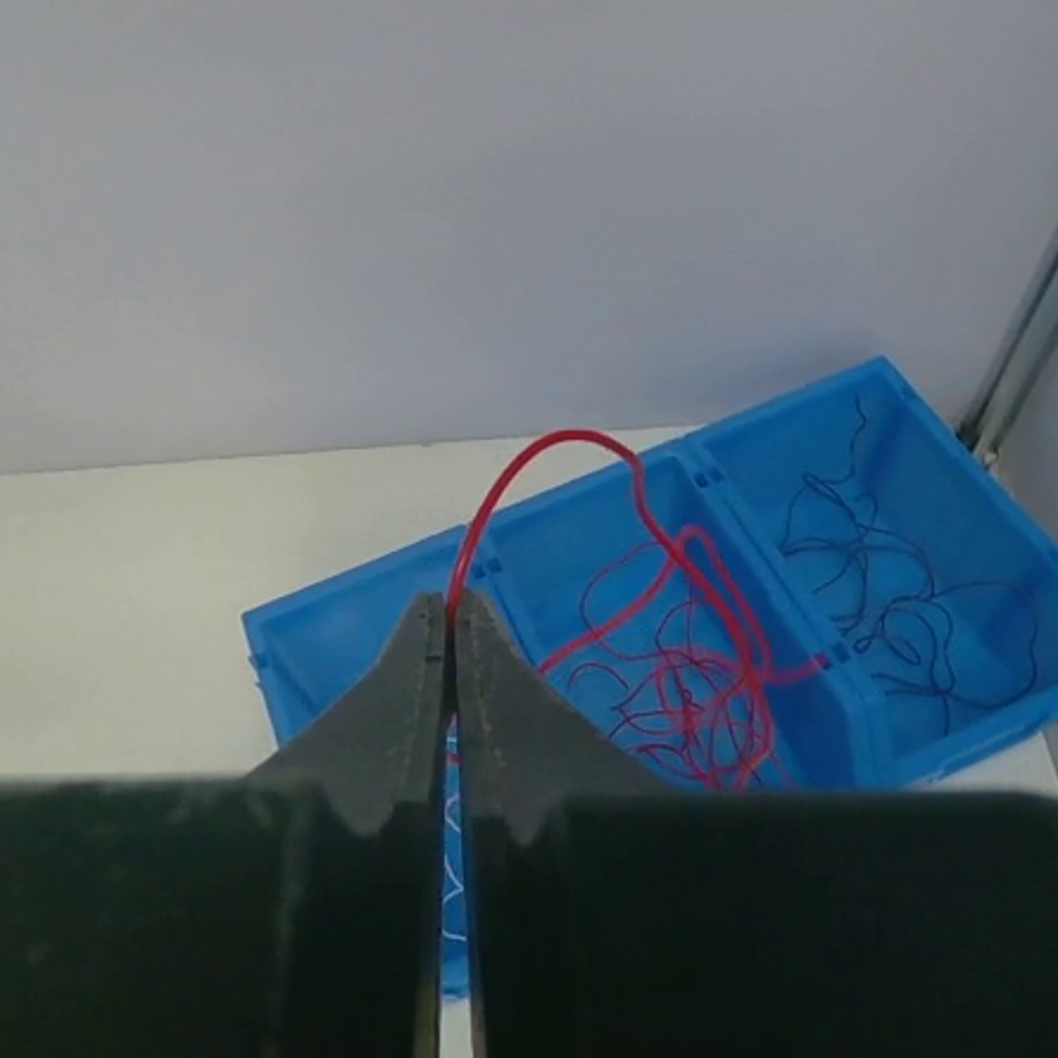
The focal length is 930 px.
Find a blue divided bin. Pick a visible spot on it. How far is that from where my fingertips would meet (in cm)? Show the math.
Where the fingertips would meet: at (451, 609), depth ≈ 14.9 cm
Blue divided bin: at (923, 576), depth ≈ 63.7 cm
Forward = object depth - fingertip depth = 63.7 - 14.9 = 48.8 cm
Right of the fingertips ≈ 32.2 cm
Down from the fingertips ≈ 3.5 cm
Straight-line distance = √(forward² + right² + down²) = √(48.8² + 32.2² + 3.5²) = 58.6 cm
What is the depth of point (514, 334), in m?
0.665
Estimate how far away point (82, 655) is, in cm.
70.7
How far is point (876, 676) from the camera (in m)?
0.603
